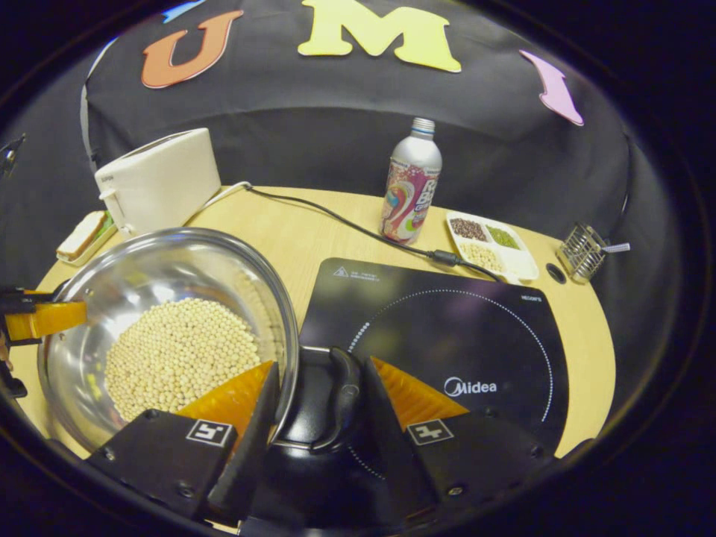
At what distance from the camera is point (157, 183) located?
0.751 feet

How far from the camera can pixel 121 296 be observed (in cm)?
16.0

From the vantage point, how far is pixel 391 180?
29.5cm

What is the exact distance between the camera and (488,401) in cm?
13.5

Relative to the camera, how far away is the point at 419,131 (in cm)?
23.8

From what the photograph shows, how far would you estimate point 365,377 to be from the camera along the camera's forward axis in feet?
0.42

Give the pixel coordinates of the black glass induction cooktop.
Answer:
[473,328]

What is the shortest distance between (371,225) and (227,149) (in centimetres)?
41.6

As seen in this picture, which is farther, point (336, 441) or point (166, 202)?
point (166, 202)

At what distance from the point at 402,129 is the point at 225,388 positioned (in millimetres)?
555

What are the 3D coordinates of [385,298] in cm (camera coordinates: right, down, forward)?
(2.4, 2.9, 20.5)

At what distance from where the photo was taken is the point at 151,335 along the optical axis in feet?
0.53

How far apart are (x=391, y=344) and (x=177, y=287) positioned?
0.21 metres

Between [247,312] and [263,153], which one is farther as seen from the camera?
[263,153]

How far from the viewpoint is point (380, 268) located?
0.769ft

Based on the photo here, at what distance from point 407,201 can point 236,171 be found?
0.45m

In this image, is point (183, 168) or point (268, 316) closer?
point (268, 316)

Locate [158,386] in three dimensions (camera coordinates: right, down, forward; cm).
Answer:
(-16.2, 11.5, 12.4)
